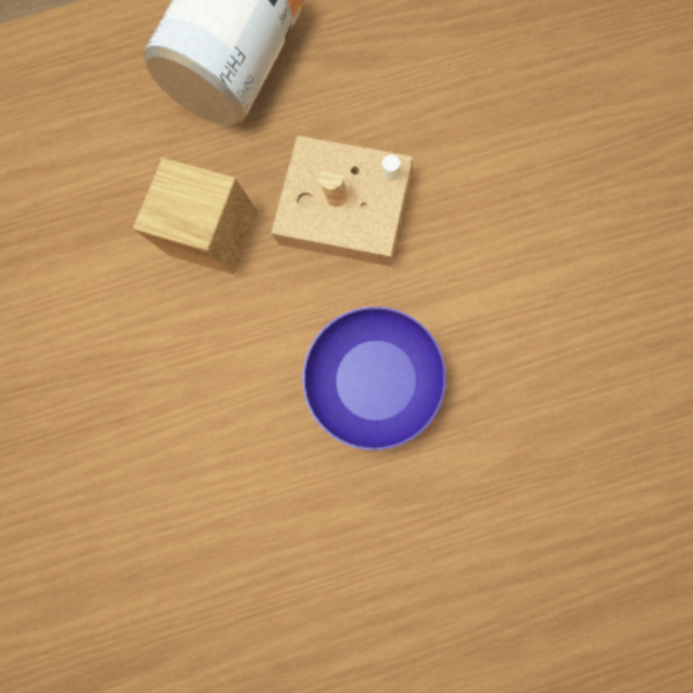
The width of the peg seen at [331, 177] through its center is 1.6 cm.
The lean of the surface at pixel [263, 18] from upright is 29 deg.
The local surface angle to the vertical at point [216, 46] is 56 deg.
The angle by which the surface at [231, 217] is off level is 90 deg.
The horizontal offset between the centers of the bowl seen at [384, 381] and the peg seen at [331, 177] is 13.2 cm.
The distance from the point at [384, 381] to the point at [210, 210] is 16.2 cm.
